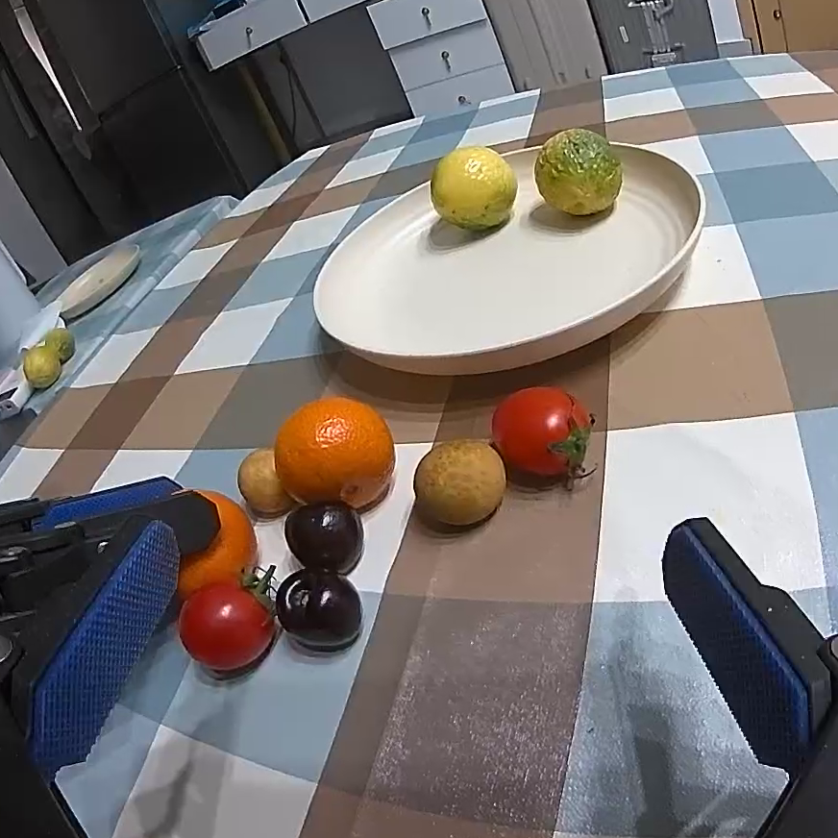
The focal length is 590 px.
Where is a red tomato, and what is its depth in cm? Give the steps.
Location: (539, 427)
Opposite edges: (531, 472), (550, 387)
Span in pixels = sqrt((550 - 531)**2 + (472 - 387)**2) = 87 px
Physical span ~ 2.8 cm
Depth = focal length * physical span / span in pixels = 590 * 2.8 / 87 = 19.0 cm
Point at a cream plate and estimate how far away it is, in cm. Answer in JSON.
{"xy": [417, 292], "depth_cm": 30.8}
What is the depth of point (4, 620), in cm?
10.5
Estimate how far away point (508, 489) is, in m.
0.190
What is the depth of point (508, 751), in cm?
12.3
